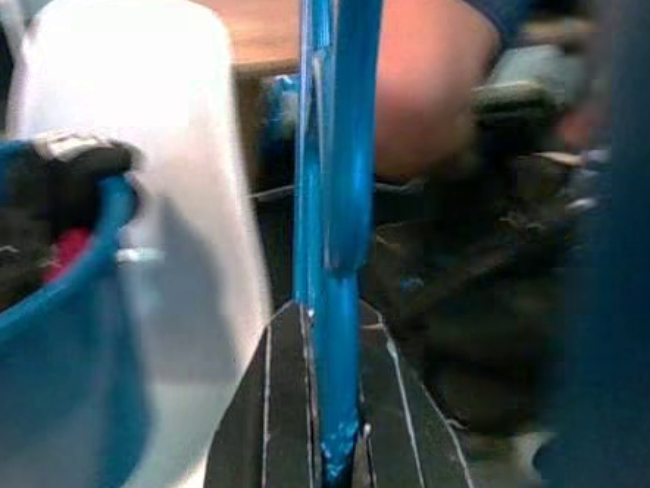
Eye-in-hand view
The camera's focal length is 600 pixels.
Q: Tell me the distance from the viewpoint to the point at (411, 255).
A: Around 86.7 cm.
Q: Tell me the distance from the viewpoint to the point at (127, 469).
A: Around 59.6 cm.
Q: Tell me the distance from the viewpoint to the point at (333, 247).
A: Around 7.2 cm.
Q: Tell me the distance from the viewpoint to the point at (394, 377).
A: Around 7.9 cm.
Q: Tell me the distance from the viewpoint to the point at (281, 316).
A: Around 8.9 cm.
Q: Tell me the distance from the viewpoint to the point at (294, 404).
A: Around 7.5 cm.
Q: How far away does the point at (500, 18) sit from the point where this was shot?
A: Around 66.7 cm.
